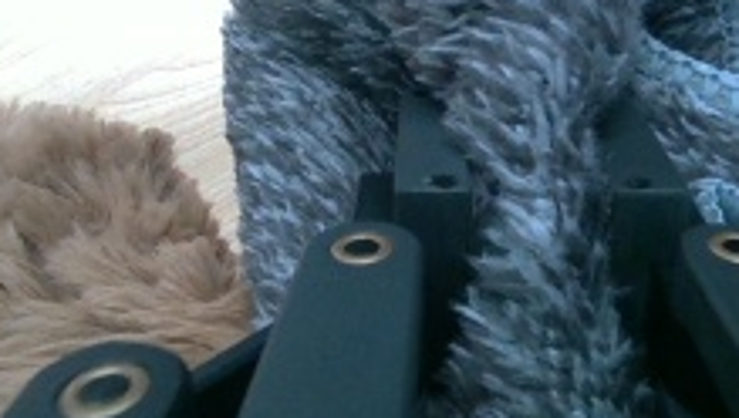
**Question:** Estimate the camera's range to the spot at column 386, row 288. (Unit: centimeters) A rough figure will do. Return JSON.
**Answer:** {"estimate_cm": 7}

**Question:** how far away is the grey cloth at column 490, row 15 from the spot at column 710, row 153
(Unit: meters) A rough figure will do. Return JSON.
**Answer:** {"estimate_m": 0.04}

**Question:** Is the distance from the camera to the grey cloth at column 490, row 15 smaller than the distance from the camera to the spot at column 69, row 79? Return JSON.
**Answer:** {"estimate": true}

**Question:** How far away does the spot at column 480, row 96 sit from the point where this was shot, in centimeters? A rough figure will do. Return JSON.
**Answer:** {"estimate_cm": 9}

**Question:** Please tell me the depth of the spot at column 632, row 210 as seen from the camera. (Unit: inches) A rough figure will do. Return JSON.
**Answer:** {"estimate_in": 3}

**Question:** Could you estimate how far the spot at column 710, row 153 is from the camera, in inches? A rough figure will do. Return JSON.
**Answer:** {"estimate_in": 4}

